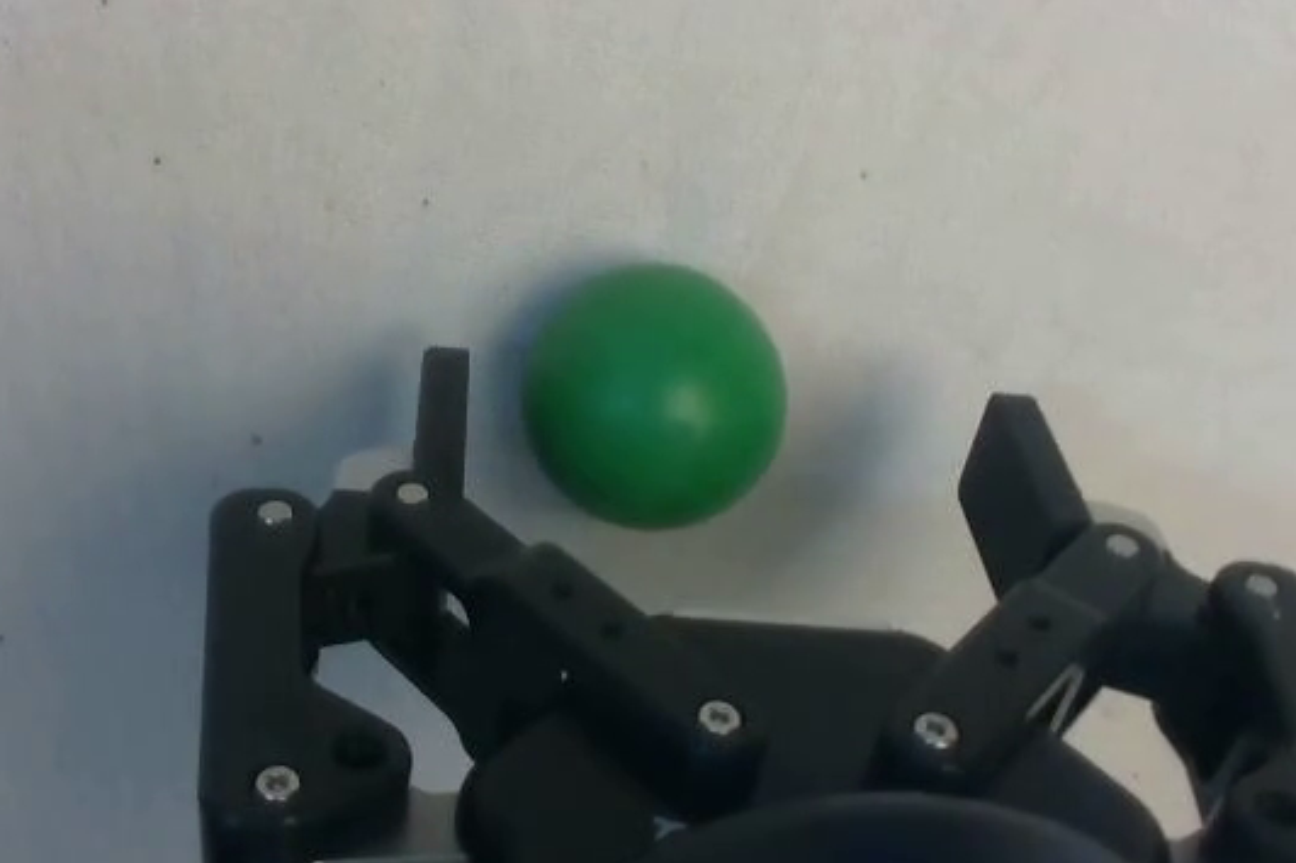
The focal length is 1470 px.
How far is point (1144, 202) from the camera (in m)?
0.25
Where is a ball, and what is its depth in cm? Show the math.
Location: (652, 392)
Edge pixels: (523, 396), (784, 396)
Size in the image = 784 - 523 = 261 px
True size ≈ 4.2 cm
Depth = focal length · true size / size in the image = 1470 · 4.2 / 261 = 23.7 cm
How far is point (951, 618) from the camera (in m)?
0.30
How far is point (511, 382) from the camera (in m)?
0.27
